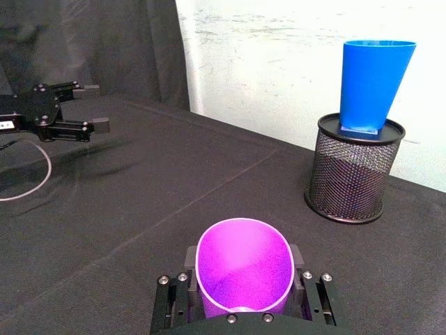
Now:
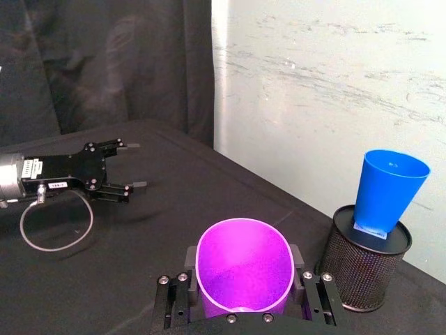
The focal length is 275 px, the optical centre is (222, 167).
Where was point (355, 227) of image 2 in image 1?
[342, 129]
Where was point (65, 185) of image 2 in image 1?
[12, 125]
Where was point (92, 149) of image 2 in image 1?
[42, 89]
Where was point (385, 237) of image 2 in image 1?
[375, 133]
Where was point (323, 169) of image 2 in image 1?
[305, 124]
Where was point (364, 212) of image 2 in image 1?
[350, 110]
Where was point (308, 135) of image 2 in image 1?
[285, 91]
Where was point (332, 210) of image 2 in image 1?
hidden
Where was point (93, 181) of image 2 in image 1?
[44, 117]
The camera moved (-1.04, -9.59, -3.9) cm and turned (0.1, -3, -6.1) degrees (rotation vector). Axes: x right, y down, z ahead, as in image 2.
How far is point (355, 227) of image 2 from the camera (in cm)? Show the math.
In image 1: (342, 129)
Lens distortion: small
Corrected for the turn = (342, 129) rotated by (-0.1, 3, 6.1) degrees = (363, 143)
Disparity in y = 143 - 227 = -84 px
Pixels from centre = 143 - 167 = -24 px
Depth = (focal length · move down - pixels from centre · move ahead) / disparity = (275 · (-9.59) - (-24) · (-3.9)) / (-84) = (-2637.25 - 93.6) / (-84) = -2730.85 / (-84) = 32.5 cm
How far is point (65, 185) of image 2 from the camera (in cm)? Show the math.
In image 1: (12, 125)
Lens distortion: small
Corrected for the turn = (12, 125) rotated by (-0.1, 3, 6.1) degrees = (39, 107)
Disparity in y = 107 - 185 = -78 px
Pixels from centre = 107 - 167 = -60 px
Depth = (focal length · move down - pixels from centre · move ahead) / disparity = (275 · (-9.59) - (-60) · (-3.9)) / (-78) = (-2637.25 - 234) / (-78) = -2871.25 / (-78) = 36.8 cm
